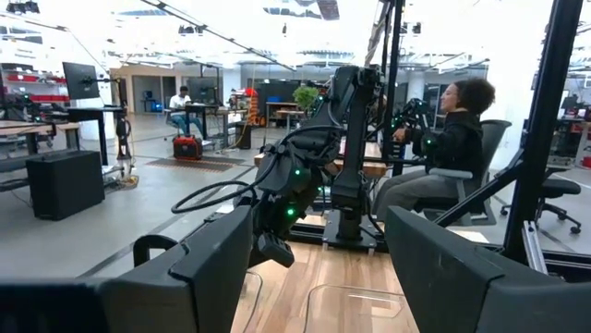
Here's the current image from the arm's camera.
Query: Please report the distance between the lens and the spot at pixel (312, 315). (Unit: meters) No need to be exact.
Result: 0.49 meters.
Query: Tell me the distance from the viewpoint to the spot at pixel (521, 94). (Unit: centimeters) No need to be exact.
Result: 367 centimeters.
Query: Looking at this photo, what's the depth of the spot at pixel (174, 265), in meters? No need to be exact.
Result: 0.06 meters.
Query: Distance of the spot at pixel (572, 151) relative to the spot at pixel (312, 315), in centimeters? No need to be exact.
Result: 568 centimeters.
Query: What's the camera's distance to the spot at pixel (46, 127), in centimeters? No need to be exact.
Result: 293 centimeters.
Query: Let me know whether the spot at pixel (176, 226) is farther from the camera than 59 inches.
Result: Yes.
